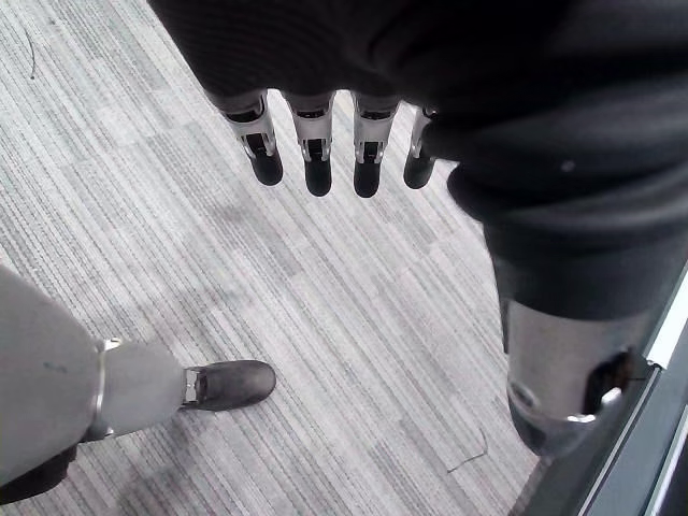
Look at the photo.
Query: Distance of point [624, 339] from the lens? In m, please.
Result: Approx. 0.074 m.
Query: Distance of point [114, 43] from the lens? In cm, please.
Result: Approx. 60.2 cm.
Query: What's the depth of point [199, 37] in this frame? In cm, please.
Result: Approx. 7.8 cm.
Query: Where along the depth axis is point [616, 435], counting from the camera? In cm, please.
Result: Approx. 56.3 cm.
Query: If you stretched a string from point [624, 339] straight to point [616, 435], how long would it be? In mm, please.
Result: Approx. 682 mm.
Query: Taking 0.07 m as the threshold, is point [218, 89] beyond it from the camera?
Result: Yes.
